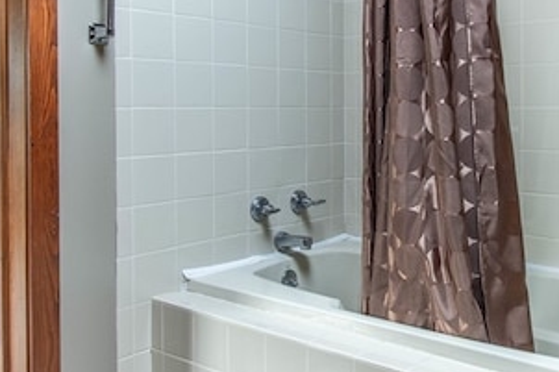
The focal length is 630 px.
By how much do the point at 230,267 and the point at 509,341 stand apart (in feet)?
3.26

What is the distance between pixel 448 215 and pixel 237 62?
39.4 inches

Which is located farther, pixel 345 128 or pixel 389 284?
pixel 345 128

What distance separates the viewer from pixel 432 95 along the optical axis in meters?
1.60

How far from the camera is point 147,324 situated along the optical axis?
2.01 m

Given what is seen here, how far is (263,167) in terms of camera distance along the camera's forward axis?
2322mm

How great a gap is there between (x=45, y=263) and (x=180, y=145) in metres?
0.53

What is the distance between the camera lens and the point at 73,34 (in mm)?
1815

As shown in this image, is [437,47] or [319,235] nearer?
[437,47]

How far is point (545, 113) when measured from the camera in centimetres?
198

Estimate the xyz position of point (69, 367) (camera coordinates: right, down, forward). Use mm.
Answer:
(-560, 496, 1857)

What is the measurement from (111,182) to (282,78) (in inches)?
30.0

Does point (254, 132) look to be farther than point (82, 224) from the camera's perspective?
Yes

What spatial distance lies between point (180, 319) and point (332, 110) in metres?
1.07

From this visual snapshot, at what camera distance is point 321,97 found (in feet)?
8.23

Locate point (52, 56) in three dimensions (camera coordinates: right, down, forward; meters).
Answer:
(-0.58, -0.34, 1.77)

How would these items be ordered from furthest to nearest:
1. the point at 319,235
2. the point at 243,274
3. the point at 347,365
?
the point at 319,235 > the point at 243,274 > the point at 347,365

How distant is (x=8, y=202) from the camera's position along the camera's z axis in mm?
1813

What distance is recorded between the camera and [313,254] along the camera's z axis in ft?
7.84

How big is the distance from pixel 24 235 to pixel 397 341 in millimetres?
1001

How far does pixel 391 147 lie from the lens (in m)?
1.71

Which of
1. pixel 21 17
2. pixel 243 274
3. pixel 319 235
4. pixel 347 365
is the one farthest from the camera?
pixel 319 235

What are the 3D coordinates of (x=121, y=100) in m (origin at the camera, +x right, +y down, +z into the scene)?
(-0.45, -0.25, 1.92)
